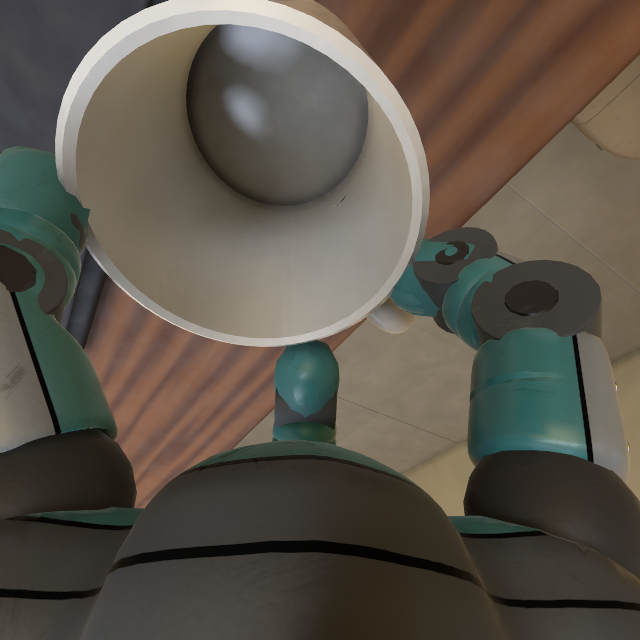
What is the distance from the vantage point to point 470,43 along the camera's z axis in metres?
0.285

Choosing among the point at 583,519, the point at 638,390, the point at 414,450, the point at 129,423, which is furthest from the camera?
the point at 414,450

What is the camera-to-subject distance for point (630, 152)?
2.651ft

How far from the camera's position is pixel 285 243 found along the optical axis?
160 mm

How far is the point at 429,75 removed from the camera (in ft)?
0.983

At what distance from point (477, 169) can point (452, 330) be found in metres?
0.317

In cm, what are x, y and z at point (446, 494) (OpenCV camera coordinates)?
(73.8, 101.9, 218.0)

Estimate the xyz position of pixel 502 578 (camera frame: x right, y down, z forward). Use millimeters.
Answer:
(21, 30, 43)

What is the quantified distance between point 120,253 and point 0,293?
1.81 inches

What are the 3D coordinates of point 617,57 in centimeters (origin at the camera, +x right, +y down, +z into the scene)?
(23.1, -20.4, 29.0)

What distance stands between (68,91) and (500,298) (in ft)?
0.314

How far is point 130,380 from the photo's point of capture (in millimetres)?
589

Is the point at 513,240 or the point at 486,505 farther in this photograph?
the point at 513,240

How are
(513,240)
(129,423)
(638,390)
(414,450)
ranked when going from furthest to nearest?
(414,450), (638,390), (513,240), (129,423)

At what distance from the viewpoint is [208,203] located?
157mm

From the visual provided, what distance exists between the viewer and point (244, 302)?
132 millimetres

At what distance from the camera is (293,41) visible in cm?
14.0

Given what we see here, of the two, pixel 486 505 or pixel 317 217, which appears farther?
pixel 317 217

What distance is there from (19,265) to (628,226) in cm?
159.6

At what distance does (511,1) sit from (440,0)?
0.051 meters

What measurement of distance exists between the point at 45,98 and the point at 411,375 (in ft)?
5.544

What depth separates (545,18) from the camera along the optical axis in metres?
0.274

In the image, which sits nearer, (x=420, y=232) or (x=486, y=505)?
(x=486, y=505)
